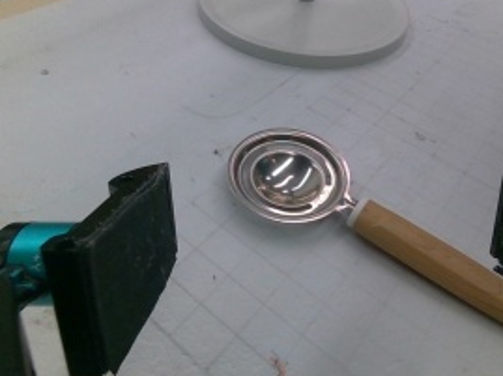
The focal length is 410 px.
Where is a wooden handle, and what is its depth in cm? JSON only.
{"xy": [429, 255], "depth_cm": 20.7}
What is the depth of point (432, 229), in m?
0.241
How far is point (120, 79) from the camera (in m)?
0.306
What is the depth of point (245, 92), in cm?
30.9
